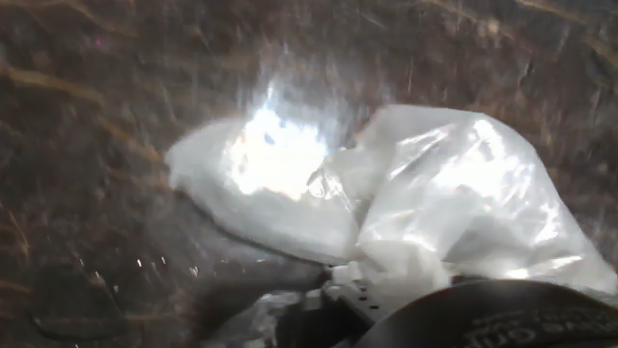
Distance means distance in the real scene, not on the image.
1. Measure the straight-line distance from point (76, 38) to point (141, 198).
approx. 0.094 m
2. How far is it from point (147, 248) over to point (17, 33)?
approx. 0.135 m
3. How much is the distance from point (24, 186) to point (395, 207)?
approx. 0.190 m
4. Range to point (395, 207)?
approx. 0.223 m
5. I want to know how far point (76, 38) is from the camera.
approx. 0.238 m
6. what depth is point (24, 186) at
approx. 0.225 m
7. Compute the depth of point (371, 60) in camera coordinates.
approx. 0.259 m
